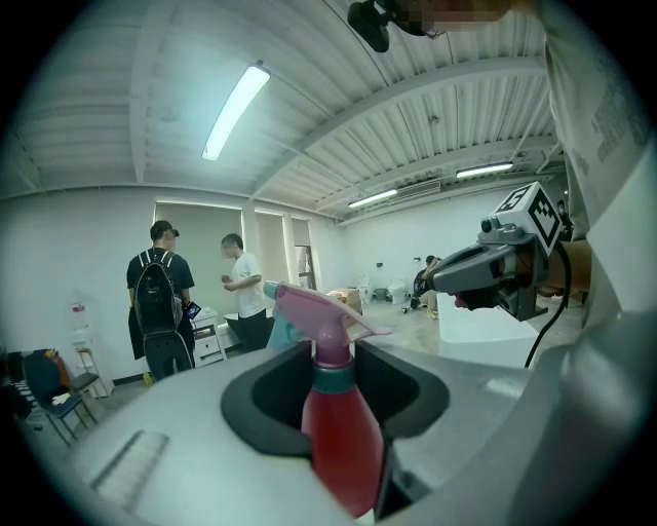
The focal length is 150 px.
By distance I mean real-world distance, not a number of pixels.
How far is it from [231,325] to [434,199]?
4.83m

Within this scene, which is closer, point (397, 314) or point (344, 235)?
point (397, 314)

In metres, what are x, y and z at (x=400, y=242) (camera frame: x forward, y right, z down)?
(4.066, 1.975, -0.601)

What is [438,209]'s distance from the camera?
10.978ft

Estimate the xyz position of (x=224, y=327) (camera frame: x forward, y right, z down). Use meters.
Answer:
(2.077, -1.676, 0.997)

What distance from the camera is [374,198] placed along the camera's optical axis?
3.16 metres

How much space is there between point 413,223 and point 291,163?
337.6cm

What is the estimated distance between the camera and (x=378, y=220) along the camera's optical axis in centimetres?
438.5

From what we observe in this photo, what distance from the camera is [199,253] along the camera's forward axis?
2107 mm

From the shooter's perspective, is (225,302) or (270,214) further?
(270,214)

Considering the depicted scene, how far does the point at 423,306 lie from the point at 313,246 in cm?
311.0

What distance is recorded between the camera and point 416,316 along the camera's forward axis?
104.92 inches

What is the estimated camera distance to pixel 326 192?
3395mm

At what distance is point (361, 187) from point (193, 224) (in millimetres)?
3244

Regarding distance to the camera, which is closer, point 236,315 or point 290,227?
point 236,315

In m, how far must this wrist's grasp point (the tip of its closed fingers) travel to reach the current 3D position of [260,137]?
2.32

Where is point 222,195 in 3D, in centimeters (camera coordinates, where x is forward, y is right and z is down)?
(236.1, -197.3, -126.3)

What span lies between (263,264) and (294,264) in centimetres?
76.0

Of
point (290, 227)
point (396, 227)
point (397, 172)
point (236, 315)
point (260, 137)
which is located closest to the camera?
point (260, 137)

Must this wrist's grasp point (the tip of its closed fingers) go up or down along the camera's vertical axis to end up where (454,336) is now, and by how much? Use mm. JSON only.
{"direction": "down", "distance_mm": 471}

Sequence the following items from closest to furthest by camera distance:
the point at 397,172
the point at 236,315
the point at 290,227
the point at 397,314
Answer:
the point at 236,315
the point at 397,172
the point at 397,314
the point at 290,227

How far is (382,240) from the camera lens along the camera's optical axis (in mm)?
4386

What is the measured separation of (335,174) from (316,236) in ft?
6.53

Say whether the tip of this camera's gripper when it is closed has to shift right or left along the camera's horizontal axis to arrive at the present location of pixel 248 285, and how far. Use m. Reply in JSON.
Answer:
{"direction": "left", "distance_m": 0.835}

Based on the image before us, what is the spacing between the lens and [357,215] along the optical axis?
4.63 meters

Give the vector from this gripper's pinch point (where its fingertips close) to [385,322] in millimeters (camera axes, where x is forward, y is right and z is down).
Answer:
(2625, 1042, 1039)

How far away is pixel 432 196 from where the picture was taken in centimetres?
314.7
